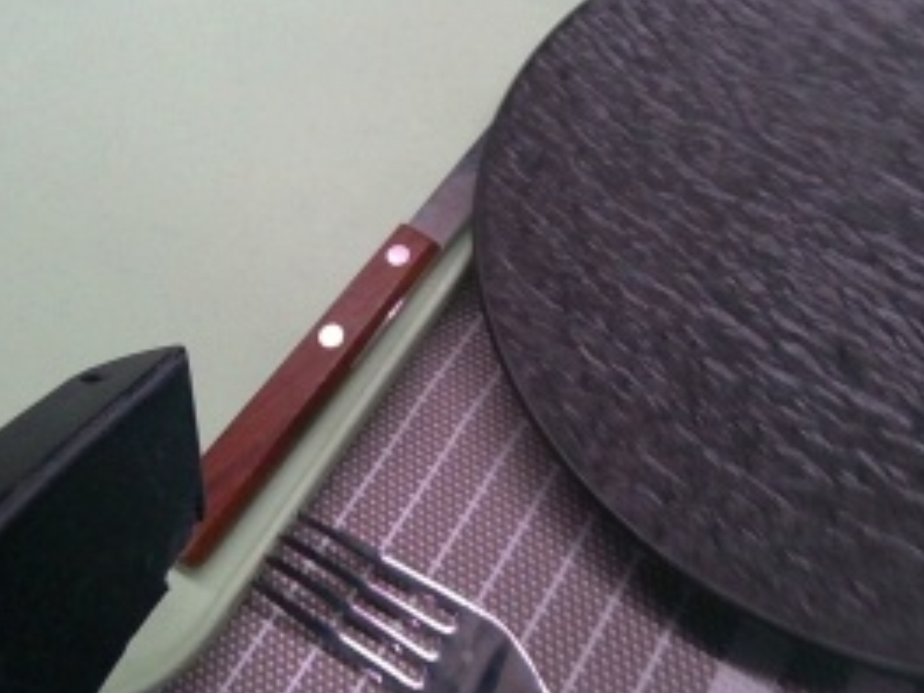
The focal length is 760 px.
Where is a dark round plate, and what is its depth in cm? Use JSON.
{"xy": [866, 152], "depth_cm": 19.6}
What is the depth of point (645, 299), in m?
0.180
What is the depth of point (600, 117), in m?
0.202
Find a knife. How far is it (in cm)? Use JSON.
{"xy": [243, 456], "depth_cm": 17.9}
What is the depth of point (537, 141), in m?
0.198
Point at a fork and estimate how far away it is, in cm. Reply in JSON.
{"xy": [397, 628], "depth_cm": 16.9}
